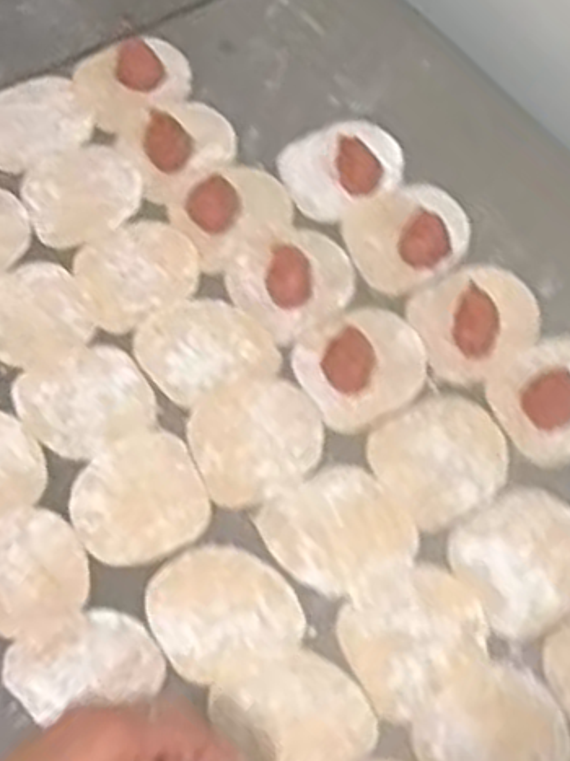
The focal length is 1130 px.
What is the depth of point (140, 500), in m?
0.658
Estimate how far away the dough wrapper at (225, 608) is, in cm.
62.7
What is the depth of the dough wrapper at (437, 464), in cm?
67.4
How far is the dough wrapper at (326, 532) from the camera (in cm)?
65.1
